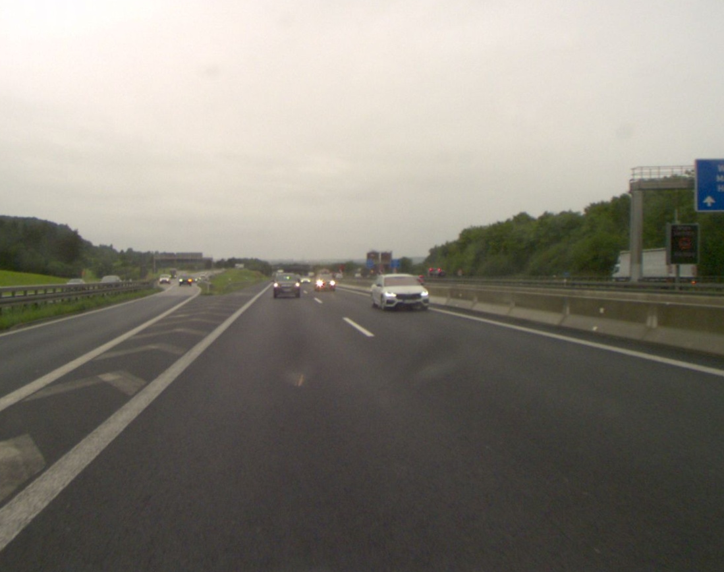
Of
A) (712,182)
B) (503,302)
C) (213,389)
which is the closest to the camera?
(213,389)

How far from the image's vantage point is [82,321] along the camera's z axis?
21.7 m

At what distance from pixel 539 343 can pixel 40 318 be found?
1811 cm

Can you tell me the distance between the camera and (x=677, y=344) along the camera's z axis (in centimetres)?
1157

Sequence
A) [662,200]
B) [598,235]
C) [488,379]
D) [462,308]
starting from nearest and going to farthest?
[488,379] < [462,308] < [662,200] < [598,235]

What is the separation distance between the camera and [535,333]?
1583 cm

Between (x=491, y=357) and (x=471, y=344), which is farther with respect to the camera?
(x=471, y=344)

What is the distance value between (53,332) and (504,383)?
46.6 ft

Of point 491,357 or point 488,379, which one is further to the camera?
point 491,357

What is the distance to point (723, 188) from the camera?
4336cm

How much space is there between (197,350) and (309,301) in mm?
20777

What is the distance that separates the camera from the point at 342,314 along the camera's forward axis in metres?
22.8

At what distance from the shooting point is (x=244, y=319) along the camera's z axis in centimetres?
2147

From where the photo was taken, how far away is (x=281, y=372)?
9.95 m

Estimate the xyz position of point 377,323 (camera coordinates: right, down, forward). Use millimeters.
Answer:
(283, 1151, 18899)

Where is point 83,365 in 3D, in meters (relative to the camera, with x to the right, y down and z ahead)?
(-5.45, 1.53, 10.93)

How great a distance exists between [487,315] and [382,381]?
12.4 metres

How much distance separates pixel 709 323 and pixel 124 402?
9.53 meters

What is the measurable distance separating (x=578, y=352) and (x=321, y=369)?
5070 millimetres

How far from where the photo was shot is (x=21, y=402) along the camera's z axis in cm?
768

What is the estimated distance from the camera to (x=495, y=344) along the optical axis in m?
13.5

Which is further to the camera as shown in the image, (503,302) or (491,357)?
(503,302)

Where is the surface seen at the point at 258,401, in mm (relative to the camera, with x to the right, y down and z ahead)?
(-1409, 1500, 7686)
